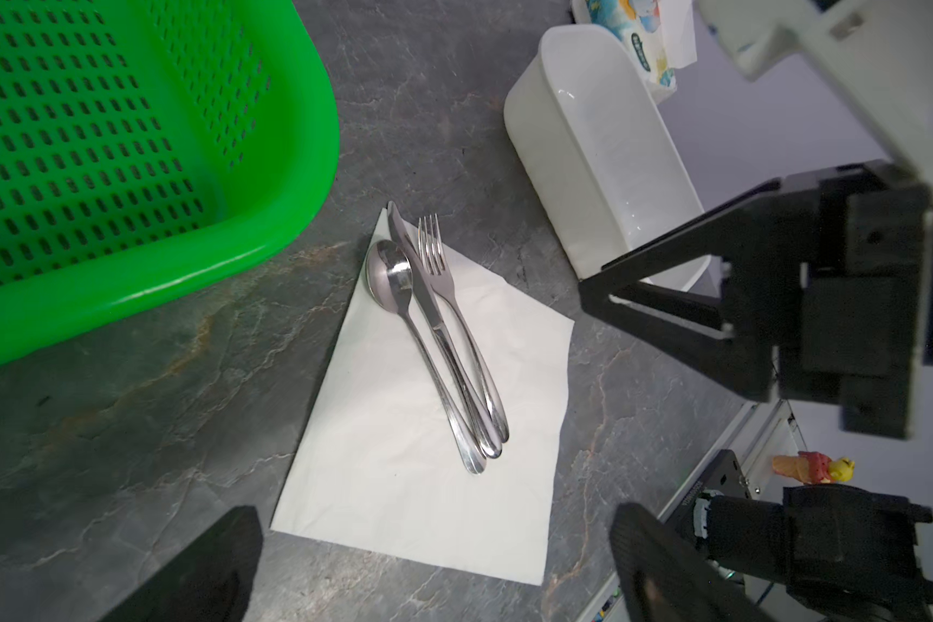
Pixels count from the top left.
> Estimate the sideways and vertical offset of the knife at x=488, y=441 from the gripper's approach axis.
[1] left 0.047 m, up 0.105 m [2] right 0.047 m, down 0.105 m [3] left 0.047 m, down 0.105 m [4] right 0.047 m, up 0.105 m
2
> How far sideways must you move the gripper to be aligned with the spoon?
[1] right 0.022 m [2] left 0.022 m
2
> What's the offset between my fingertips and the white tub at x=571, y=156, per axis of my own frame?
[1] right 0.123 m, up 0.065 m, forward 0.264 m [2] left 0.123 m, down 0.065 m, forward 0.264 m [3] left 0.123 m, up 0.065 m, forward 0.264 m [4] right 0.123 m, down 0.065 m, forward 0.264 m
1
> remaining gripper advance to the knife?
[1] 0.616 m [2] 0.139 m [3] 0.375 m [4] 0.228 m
2
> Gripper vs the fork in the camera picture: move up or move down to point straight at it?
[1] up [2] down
1
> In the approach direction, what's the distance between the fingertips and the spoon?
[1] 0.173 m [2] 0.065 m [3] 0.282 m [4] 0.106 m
1
